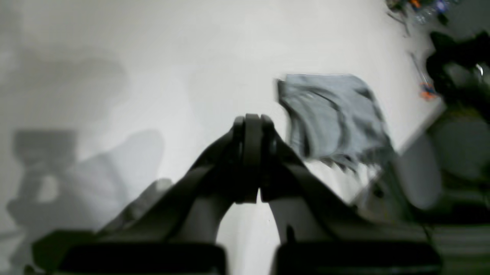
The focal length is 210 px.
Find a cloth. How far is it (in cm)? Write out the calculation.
Position in the image: (339, 136)
Opposite edges: (324, 75), (346, 167)
Apparent size = √((346 − 324)² + (167 − 75)²) = 95 px
True size ≈ 20.0 cm
Distance from the camera = focal length × true size / apparent size = 210 × 20.0 / 95 = 44.2 cm
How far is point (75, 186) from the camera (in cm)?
19.8
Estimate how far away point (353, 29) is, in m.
0.561
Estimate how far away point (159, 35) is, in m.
0.271
